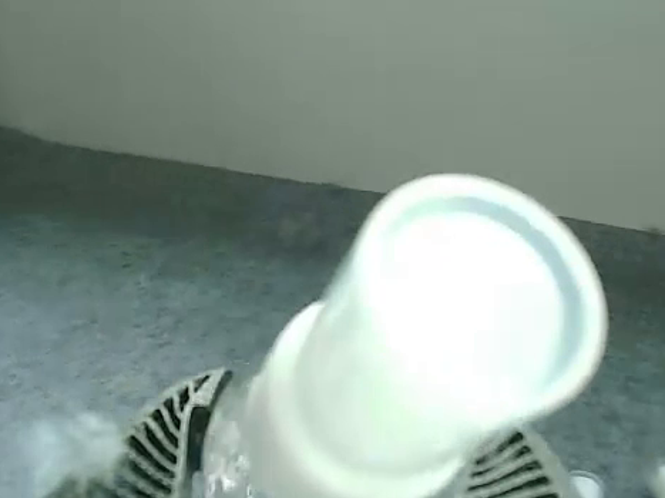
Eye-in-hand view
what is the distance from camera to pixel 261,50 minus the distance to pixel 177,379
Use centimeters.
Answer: approx. 14.3 centimetres
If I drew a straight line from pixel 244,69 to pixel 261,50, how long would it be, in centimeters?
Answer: approx. 2.5 centimetres
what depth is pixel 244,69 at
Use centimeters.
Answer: approx. 53.3 centimetres
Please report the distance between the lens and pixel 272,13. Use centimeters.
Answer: approx. 49.5 centimetres
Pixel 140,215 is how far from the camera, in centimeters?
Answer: approx. 54.0 centimetres
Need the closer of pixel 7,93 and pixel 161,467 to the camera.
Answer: pixel 161,467
